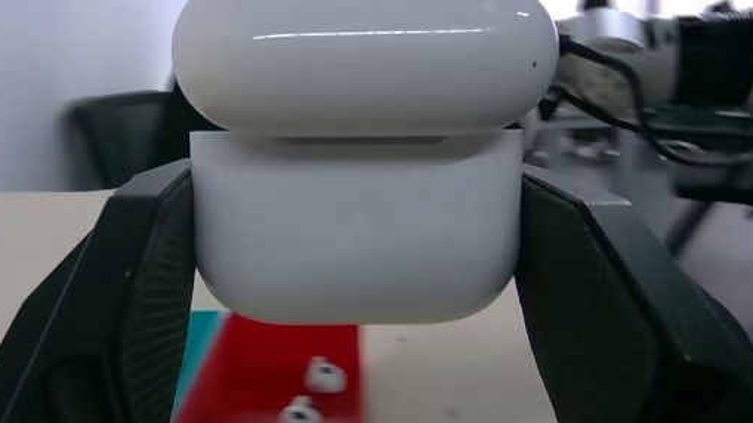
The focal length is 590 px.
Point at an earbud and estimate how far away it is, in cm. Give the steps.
Position in the image: (301, 422)
Opposite edges: (278, 420), (321, 420)
Size in the image = 321 - 278 = 43 px
True size ≈ 2.2 cm
Depth = focal length * true size / size in the image = 590 * 2.2 / 43 = 30.2 cm
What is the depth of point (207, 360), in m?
0.318
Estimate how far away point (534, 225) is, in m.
0.088
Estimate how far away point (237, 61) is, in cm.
7.7
